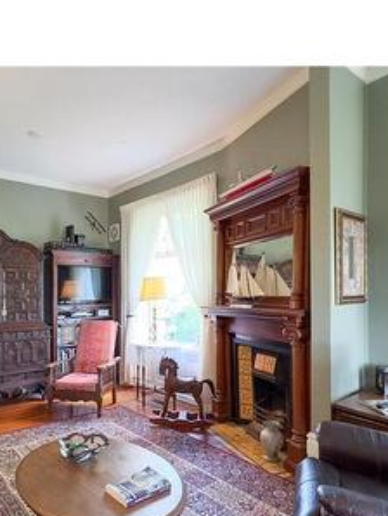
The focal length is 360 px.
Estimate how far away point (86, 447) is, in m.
1.812
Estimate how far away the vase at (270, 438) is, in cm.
258.8
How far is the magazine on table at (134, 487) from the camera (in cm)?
146.9
